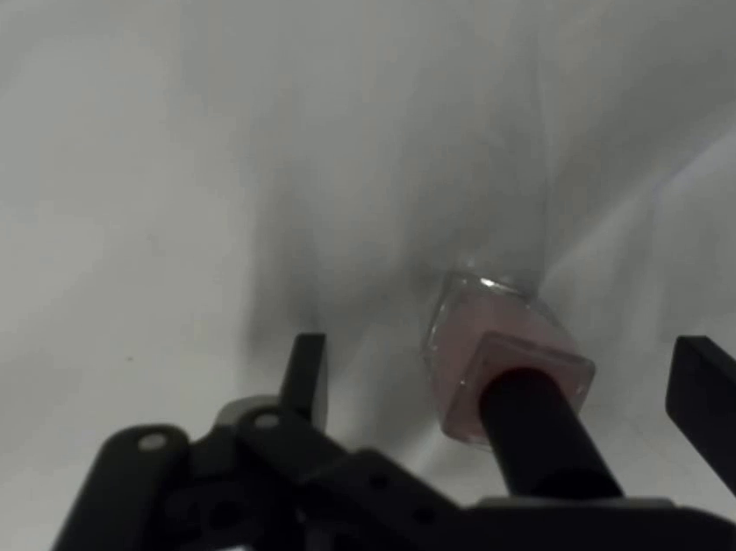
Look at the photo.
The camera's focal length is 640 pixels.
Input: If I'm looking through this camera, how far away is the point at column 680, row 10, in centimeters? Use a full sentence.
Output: Measured from the camera, the point at column 680, row 10 is 15.9 centimetres away.
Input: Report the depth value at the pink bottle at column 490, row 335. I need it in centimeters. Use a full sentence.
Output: From the viewpoint of this photo, the pink bottle at column 490, row 335 is 13.8 centimetres away.
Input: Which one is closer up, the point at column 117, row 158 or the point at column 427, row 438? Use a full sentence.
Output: Between the point at column 117, row 158 and the point at column 427, row 438, the one more in the foreground is the point at column 117, row 158.
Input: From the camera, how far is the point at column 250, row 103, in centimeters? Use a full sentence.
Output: From where the picture was taken, the point at column 250, row 103 is about 15.9 centimetres away.
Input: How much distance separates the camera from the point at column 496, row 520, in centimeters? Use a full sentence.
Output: The camera depth at the point at column 496, row 520 is 8.7 centimetres.
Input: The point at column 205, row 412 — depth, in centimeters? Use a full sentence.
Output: The range from the camera to the point at column 205, row 412 is 18.3 centimetres.
